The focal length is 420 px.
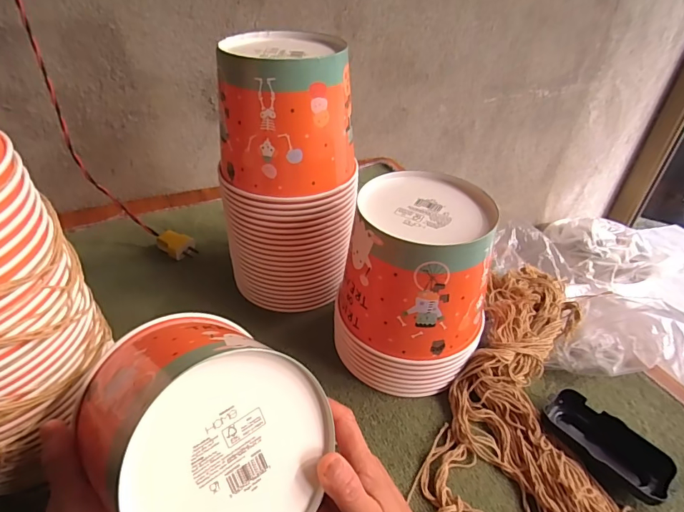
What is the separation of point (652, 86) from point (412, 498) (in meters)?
1.363

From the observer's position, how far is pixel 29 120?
24.24 inches

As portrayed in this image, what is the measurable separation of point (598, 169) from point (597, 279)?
41.1cm

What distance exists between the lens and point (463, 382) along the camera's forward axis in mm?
441

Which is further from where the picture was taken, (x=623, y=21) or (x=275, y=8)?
(x=623, y=21)

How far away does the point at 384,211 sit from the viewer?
0.394 metres

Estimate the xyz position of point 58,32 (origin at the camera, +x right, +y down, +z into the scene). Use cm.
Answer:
(-38.9, -30.6, 57.5)

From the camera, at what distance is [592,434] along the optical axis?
41.2 cm

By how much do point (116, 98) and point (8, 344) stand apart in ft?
1.590

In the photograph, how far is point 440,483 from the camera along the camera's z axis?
0.374 metres

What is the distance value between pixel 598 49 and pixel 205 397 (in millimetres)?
1208

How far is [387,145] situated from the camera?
0.917 metres

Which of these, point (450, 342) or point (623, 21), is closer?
point (450, 342)

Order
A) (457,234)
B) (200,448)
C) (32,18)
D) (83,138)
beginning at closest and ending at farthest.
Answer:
(200,448) → (457,234) → (32,18) → (83,138)

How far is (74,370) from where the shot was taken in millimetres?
349

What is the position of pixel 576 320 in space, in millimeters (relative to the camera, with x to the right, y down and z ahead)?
(272, 75, 487)

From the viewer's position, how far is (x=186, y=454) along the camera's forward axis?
0.242m

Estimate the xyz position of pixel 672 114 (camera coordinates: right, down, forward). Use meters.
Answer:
(0.980, -0.418, 1.242)

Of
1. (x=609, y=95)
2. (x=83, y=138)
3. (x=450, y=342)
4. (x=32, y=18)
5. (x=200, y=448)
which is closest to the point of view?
(x=200, y=448)

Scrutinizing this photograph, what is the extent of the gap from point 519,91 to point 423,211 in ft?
2.517

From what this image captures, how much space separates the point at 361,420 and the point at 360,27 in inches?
25.98

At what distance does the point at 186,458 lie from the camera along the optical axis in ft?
0.793

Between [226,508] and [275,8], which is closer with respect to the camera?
[226,508]
